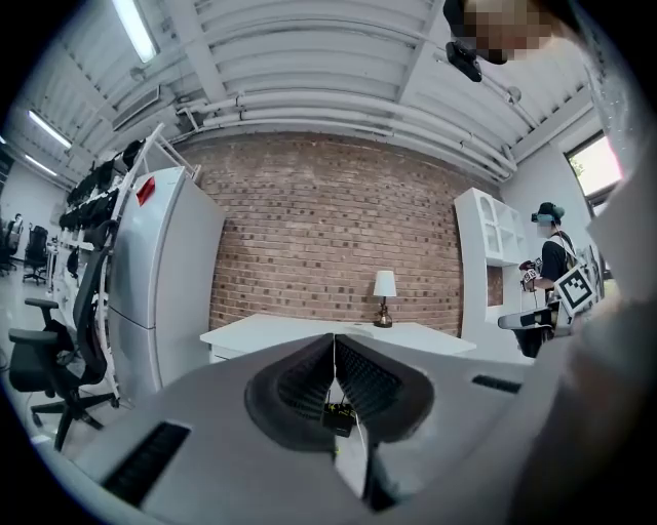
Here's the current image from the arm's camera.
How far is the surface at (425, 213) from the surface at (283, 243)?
50.2 in
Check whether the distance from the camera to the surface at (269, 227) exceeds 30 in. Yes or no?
yes
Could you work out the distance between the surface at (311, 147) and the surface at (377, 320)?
64.9 in
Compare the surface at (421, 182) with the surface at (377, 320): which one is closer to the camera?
the surface at (377, 320)
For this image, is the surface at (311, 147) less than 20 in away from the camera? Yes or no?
no
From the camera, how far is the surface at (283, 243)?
44.5 in
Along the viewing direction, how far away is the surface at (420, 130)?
45.2 in
